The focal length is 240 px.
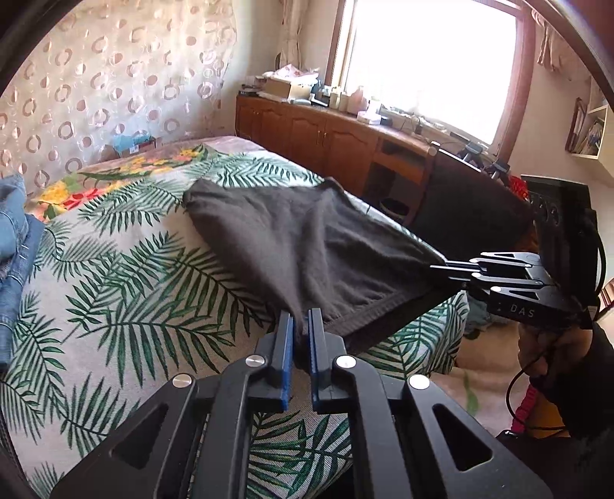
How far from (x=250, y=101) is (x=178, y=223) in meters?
1.907

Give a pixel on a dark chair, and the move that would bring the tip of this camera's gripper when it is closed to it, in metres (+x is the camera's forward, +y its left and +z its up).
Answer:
(472, 207), offset (0.460, -0.535, 0.196)

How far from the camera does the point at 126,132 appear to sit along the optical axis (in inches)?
49.39

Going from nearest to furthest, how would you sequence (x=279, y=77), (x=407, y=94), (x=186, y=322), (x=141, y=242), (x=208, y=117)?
(x=186, y=322), (x=141, y=242), (x=407, y=94), (x=279, y=77), (x=208, y=117)

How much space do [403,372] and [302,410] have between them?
0.291 ft

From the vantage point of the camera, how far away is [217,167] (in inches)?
15.29

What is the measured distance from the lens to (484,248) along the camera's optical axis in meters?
0.608

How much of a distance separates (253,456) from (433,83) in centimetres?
189.1

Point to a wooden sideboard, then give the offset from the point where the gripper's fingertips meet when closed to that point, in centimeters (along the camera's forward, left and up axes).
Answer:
[326,142], offset (122.4, -15.7, 76.5)

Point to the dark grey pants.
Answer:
[307, 238]

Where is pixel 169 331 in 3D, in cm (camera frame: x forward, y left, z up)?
(16.3, 10.6, -5.8)

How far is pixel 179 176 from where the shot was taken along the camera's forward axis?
0.352m

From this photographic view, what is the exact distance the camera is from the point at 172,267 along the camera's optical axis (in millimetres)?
211

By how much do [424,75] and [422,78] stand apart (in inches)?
1.21

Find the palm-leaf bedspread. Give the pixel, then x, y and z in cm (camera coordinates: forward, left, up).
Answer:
(127, 292), at (17.9, 16.5, -3.1)

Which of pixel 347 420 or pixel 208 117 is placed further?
pixel 208 117

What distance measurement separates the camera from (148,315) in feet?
0.552

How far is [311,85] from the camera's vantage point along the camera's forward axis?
1.469 m

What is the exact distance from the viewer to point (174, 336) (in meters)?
0.161

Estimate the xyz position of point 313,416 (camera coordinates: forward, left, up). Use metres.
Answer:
(0.136, -0.008, -0.107)
